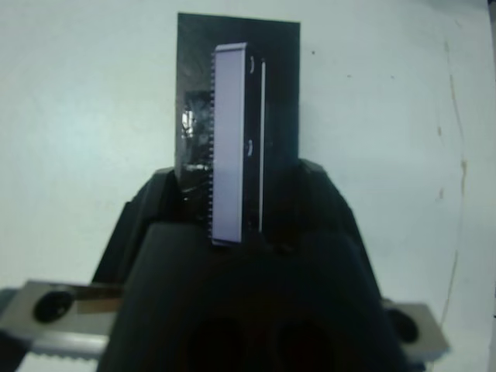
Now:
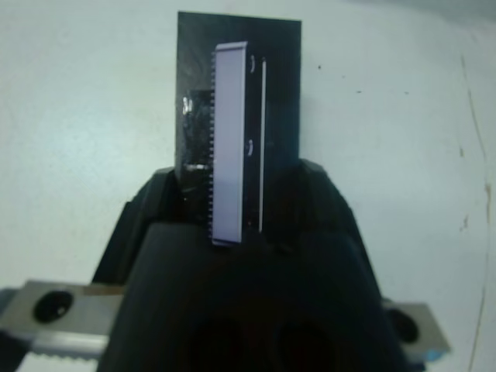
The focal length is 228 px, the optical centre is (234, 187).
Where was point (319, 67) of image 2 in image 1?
[313, 52]
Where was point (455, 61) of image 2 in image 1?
[438, 45]
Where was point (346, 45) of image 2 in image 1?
[335, 31]
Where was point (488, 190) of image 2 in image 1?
[464, 165]
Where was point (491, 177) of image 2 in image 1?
[467, 153]
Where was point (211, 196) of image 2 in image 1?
moved
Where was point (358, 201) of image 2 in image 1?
[344, 177]
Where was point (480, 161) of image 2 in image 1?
[457, 139]
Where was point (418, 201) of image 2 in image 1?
[398, 176]
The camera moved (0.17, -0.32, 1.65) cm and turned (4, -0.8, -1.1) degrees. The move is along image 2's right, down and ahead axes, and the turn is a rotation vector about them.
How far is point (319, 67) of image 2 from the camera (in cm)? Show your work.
Same point in image 1: (313, 52)
Lens distortion: small
Corrected for the turn = (313, 52) rotated by (-4, 0.8, 1.1) degrees = (316, 74)
Parallax in y = 74 - 67 = 7 px, too small to triangulate
Depth ~ 15.7 cm
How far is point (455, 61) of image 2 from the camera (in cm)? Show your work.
Same point in image 1: (438, 45)
Lens distortion: too large to triangulate
Depth ~ 16.8 cm
